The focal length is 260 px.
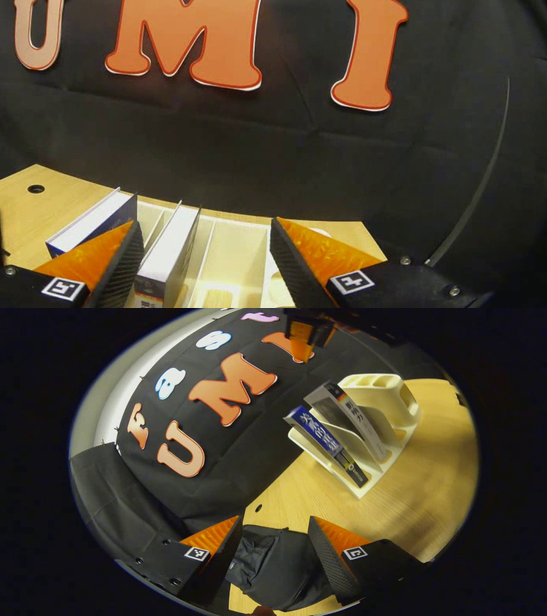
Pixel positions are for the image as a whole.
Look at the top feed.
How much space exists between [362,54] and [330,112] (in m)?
0.153

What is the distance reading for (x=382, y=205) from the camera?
2.136ft

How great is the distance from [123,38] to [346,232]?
766 mm

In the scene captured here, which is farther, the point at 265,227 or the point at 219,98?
the point at 219,98

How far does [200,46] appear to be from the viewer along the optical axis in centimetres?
44.1

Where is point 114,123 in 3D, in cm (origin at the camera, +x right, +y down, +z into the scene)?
(-38.1, -7.8, 52.2)

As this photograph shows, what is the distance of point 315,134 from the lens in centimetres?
54.4

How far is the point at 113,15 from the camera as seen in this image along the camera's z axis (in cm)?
39.5

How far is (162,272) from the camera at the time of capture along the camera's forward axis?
17.1 cm

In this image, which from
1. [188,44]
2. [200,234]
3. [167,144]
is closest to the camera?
[200,234]

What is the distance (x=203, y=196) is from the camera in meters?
0.633

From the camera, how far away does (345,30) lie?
44.1cm

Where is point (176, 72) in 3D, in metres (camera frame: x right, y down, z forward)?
(-0.193, -0.190, 0.466)

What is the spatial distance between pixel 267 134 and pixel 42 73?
63.9 cm

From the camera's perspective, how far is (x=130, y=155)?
56.8cm

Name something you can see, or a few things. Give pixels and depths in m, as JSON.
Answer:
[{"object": "grey-and-white book", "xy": [165, 273], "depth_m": 0.171}]

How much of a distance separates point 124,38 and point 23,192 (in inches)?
21.75

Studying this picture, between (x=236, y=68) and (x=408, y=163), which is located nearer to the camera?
(x=236, y=68)
